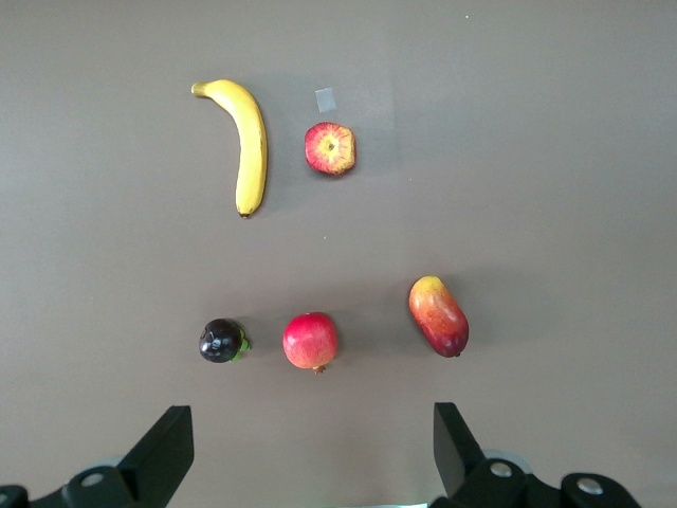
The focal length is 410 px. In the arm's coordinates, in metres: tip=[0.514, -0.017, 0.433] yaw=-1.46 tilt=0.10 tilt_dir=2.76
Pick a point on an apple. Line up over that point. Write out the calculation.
Apple: at (330, 142)
Going straight down, the gripper lands at: (349, 247)
Offset right in the picture ≈ -0.020 m
Offset up in the picture ≈ 0.143 m
Picture right, in the arm's axes = (cos(yaw), sin(yaw)) = (cos(-1.46), sin(-1.46)) = (0.111, -0.994)
Picture up, in the arm's axes = (-sin(yaw), cos(yaw)) = (0.994, 0.111)
Move = offset right * picture right + offset up * picture up = -0.020 * (0.111, -0.994) + 0.143 * (0.994, 0.111) = (0.140, 0.036) m
New position = tip + move = (0.514, -0.017) + (0.140, 0.036) = (0.654, 0.019) m
Distance to move = sqrt(0.140^2 + 0.036^2) = 0.145 m
Lined up before the move (within 0.02 m)? 0.145 >= 0.02, so no
